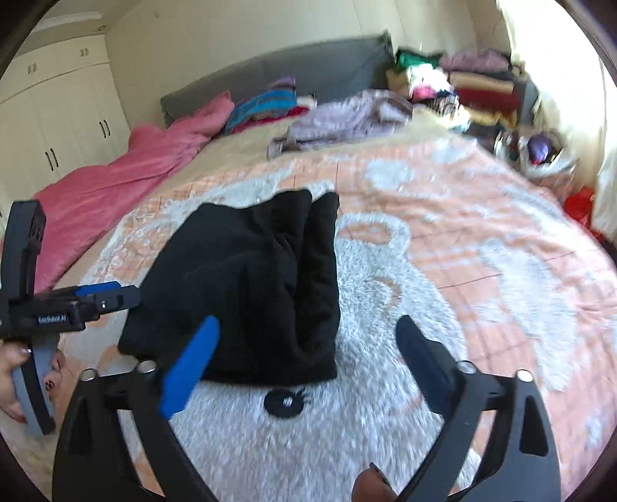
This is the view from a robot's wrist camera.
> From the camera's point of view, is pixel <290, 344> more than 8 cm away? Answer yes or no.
yes
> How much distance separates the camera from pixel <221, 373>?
14.9 cm
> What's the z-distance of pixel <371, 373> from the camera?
14.2 cm
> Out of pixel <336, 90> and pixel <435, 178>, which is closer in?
pixel <435, 178>
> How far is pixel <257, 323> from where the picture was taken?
14.5 cm
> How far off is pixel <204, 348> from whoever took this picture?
9.0 cm
